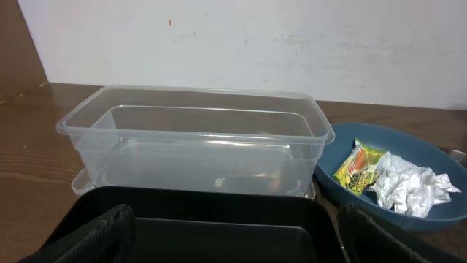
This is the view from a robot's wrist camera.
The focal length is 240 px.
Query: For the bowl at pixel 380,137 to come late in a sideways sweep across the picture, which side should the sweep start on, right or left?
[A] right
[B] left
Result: B
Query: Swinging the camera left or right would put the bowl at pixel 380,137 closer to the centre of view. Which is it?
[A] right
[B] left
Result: A
